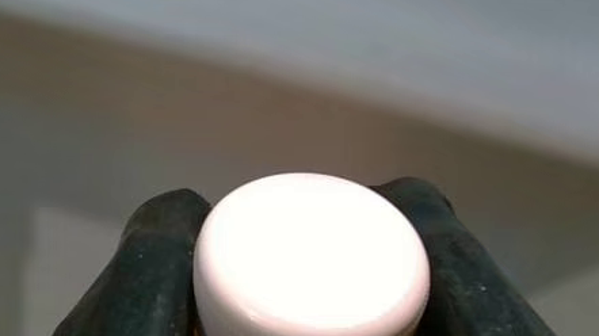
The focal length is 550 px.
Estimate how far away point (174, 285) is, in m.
0.065
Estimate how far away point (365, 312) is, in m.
0.060
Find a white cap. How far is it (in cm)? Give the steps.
Location: (312, 267)
Endpoints: (197, 298), (426, 298)
Size in the image = 426 − 197 = 229 px
Physical size ≈ 2.7 cm
Distance from the camera = focal length × physical size ÷ size in the image = 550 × 2.7 ÷ 229 = 6.5 cm
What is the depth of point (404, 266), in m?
0.065
